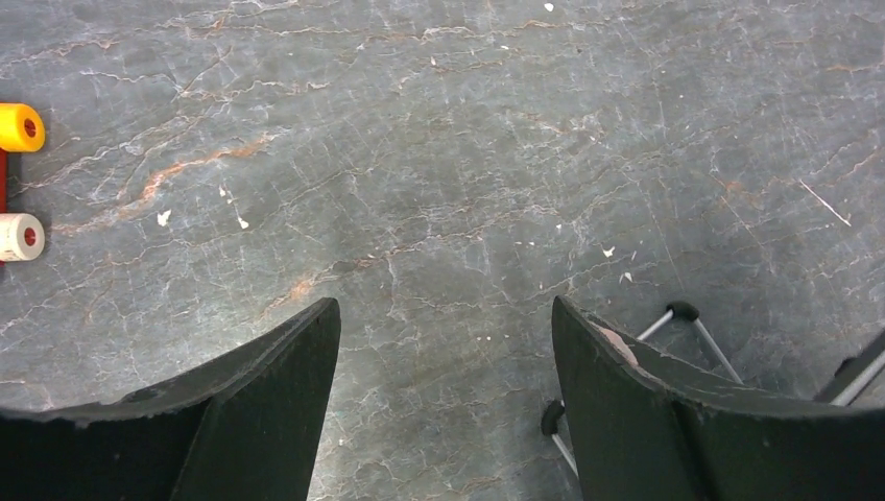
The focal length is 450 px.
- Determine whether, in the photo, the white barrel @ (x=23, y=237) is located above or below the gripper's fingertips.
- above
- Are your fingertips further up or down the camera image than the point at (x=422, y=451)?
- up
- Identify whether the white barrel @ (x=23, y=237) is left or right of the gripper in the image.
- left
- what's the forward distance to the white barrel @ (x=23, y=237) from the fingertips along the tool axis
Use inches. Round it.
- about 4 in
